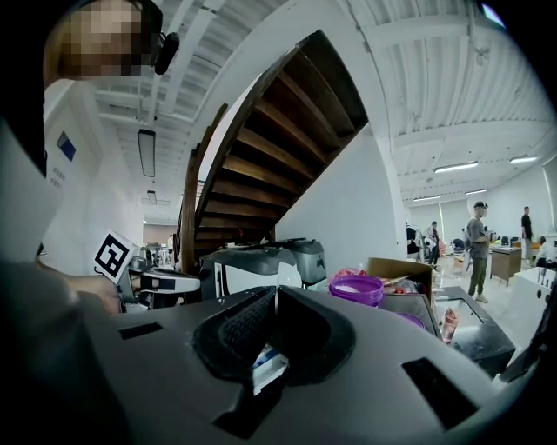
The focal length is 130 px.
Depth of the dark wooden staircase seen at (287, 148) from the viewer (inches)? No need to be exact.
Maybe 51 inches.
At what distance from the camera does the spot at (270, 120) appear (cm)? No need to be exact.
Estimated at 91 centimeters.
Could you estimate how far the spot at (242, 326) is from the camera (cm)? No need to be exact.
The depth is 7 centimeters.
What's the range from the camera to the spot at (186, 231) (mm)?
1396 millimeters from the camera.
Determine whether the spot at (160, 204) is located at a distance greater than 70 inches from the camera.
Yep
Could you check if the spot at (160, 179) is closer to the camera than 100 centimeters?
Nope
